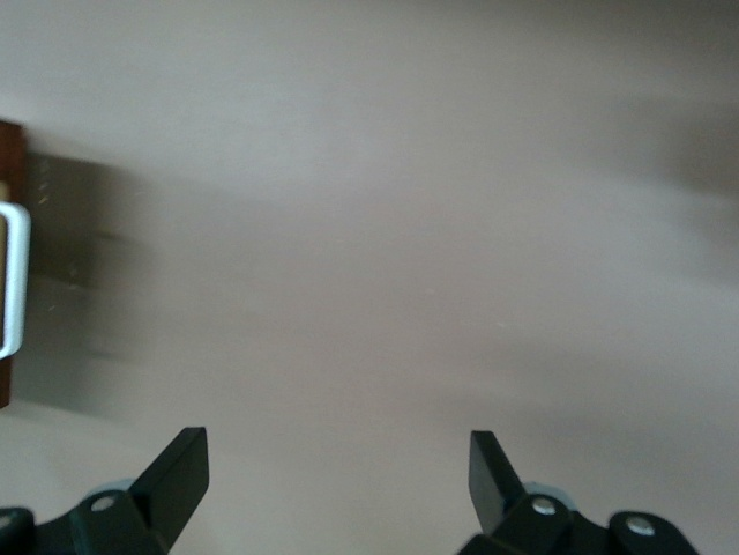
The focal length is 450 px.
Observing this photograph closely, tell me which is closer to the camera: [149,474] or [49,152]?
[149,474]

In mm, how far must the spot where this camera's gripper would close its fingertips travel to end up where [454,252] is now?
421

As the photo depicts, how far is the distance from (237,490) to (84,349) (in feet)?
0.982

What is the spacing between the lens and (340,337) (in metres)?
0.590

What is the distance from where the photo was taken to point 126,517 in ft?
0.350

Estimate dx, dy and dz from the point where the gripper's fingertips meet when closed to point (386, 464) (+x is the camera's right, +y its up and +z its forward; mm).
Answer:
(30, -191, 442)

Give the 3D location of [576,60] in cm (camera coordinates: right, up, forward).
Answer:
(23.7, 25.3, 51.3)

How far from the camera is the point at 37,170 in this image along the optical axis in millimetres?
612

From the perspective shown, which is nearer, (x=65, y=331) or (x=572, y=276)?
(x=572, y=276)

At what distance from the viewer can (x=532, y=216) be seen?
0.541 m

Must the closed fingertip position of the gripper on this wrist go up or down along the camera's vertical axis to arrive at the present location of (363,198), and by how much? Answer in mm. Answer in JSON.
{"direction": "up", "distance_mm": 161}

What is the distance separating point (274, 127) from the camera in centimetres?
56.5

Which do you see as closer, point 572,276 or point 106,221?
point 572,276

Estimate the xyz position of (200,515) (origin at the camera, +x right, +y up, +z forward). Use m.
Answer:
(-0.253, -0.347, 0.652)

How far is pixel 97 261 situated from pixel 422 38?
20.56 inches

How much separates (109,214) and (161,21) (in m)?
0.261

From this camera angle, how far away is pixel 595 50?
1.671ft

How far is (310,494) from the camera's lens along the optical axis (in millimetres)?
625

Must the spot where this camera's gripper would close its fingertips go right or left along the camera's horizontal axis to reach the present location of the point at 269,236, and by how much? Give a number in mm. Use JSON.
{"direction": "left", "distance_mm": 123}

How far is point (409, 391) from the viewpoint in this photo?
0.588 metres

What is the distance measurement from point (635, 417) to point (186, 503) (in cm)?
58.5

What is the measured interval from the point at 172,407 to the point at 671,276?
67.7 cm

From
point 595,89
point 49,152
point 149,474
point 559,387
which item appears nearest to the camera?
point 149,474

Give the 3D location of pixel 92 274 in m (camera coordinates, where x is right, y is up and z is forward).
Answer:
(-0.392, 0.007, 0.622)

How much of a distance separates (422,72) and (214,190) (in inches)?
11.91

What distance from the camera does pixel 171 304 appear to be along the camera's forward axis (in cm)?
61.3

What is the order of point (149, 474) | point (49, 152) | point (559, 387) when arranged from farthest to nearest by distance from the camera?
point (49, 152) → point (559, 387) → point (149, 474)
